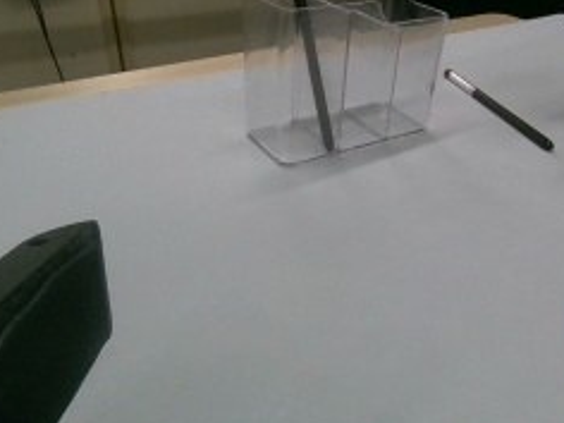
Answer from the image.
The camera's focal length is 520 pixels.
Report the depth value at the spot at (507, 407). 19.6 cm
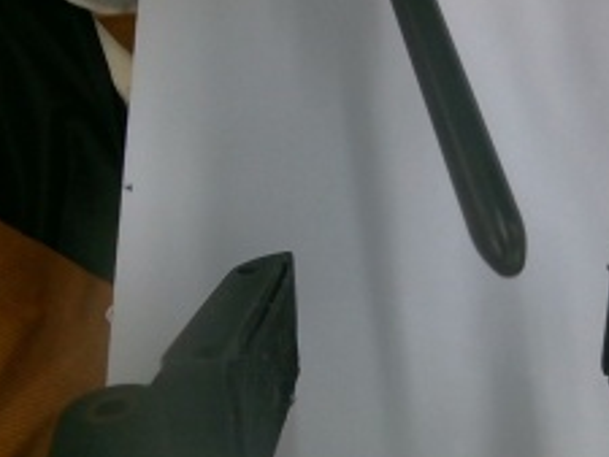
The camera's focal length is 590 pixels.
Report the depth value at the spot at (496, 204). 7.9 cm
